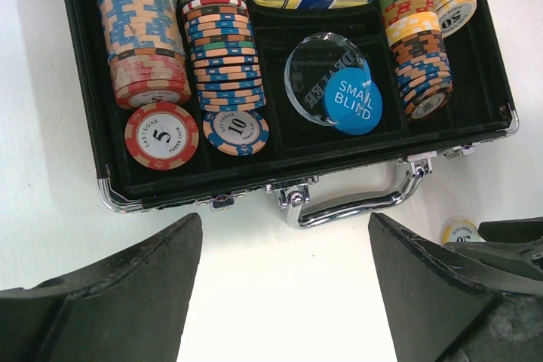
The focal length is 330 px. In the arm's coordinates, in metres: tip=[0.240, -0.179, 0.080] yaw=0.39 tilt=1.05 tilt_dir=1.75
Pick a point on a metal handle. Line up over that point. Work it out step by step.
Metal handle: at (292, 200)
Going straight down, the gripper lands at: (250, 222)
Gap right in the picture ≈ 0.018 m
Gap up in the picture ≈ 0.013 m
Picture right, in the arm's axes = (cos(yaw), sin(yaw)) = (cos(0.39), sin(0.39)) = (0.925, 0.380)
Picture up, in the arm's axes = (-sin(yaw), cos(yaw)) = (-0.380, 0.925)
Move = gap right * picture right + gap up * picture up = 0.018 * (0.925, 0.380) + 0.013 * (-0.380, 0.925) = (0.012, 0.019) m
Target = tip + move = (0.240, -0.179) + (0.012, 0.019) = (0.252, -0.160) m
Distance to move = sqrt(0.012^2 + 0.019^2) = 0.022 m
Already lined up (within 0.02 m)? 0.022 >= 0.02, so no
